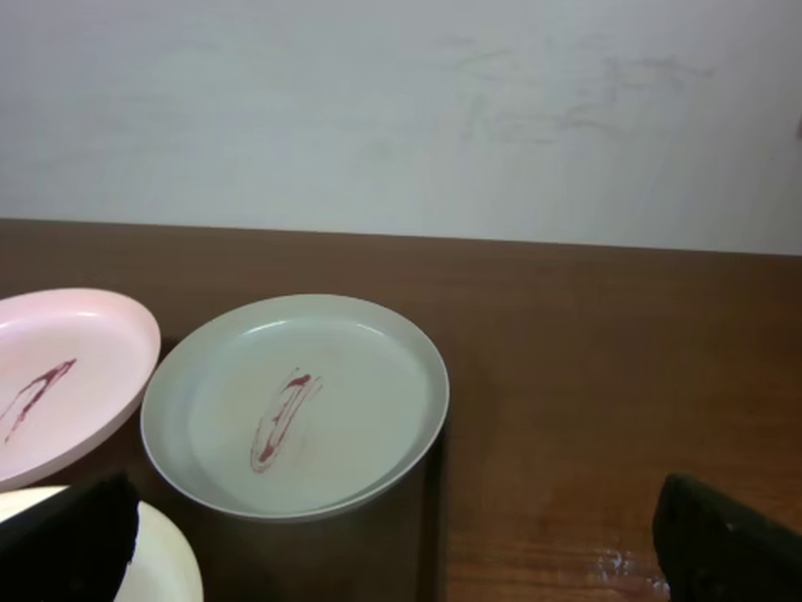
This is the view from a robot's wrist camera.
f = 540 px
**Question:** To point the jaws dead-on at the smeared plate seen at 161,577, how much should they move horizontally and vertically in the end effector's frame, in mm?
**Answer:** 106 mm to the left, then 146 mm down

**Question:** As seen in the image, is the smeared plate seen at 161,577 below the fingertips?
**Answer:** yes

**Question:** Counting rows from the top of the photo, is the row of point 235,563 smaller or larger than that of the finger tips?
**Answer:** larger

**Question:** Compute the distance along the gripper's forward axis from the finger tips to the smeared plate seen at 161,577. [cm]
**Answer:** 9.7 cm

